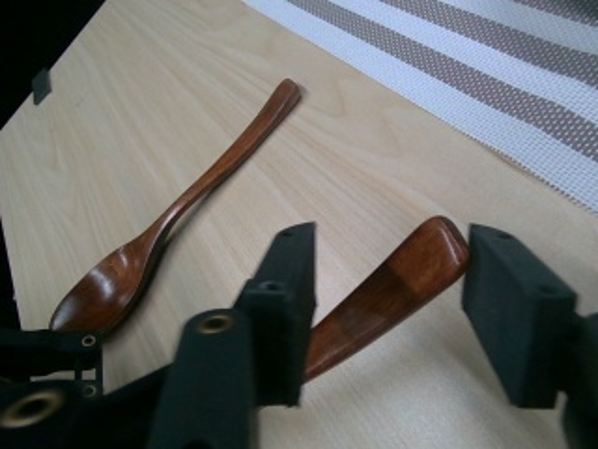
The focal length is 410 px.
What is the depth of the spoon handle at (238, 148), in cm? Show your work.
Actual size ≈ 11.0 cm
Edge pixels: (155, 241), (296, 85)
Apparent size = √((296 − 155)² + (241 − 85)²) = 210 px
Depth = focal length × actual size ÷ apparent size = 410 × 11.0 ÷ 210 = 21.5 cm
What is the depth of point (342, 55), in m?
0.211
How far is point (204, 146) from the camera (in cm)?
23.9
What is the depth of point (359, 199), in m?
0.175
